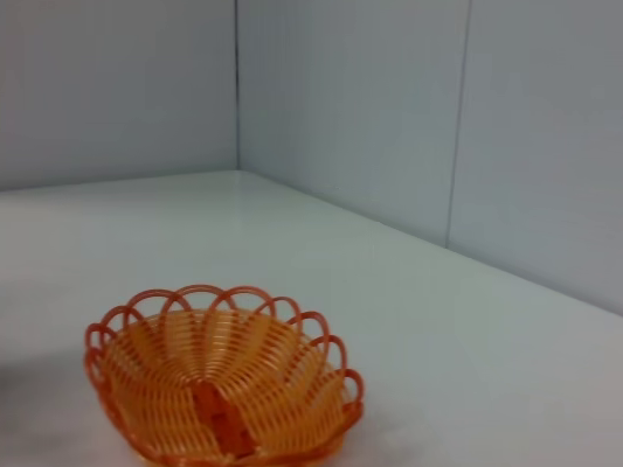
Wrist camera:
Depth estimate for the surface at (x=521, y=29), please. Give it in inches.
23.4 inches

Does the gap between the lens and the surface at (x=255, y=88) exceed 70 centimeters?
yes

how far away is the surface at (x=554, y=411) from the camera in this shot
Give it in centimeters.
40.5 centimeters

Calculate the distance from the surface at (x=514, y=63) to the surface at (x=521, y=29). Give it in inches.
1.1 inches

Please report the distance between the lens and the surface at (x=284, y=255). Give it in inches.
25.9 inches

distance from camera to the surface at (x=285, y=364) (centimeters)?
39.2 centimeters

